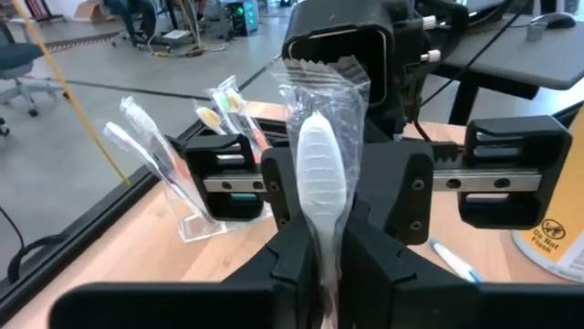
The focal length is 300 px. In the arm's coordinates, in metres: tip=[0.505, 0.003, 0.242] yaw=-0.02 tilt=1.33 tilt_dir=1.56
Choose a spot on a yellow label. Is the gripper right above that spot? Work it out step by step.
Yellow label: at (550, 238)
Going straight down, the gripper lands at: (321, 218)
Gap right in the image: about 0.274 m
Gap up in the image: about 0.151 m (measured in the arm's xy plane; from this camera angle, the point appears below the landing spot)
Image right, in the arm's axes = (cos(yaw), sin(yaw)) = (cos(-0.02), sin(-0.02)) = (1.000, -0.020)
Image up, in the arm's axes = (-sin(yaw), cos(yaw)) = (0.020, 1.000)
Move = gap right * image right + gap up * image up = 0.274 * (1.000, -0.020) + 0.151 * (0.020, 1.000) = (0.277, 0.146) m
Target = tip + move = (0.505, 0.003) + (0.277, 0.146) = (0.782, 0.149) m
Length of the move = sqrt(0.277^2 + 0.146^2) = 0.313 m
Lined up (within 0.02 m)? 0.313 >= 0.02, so no
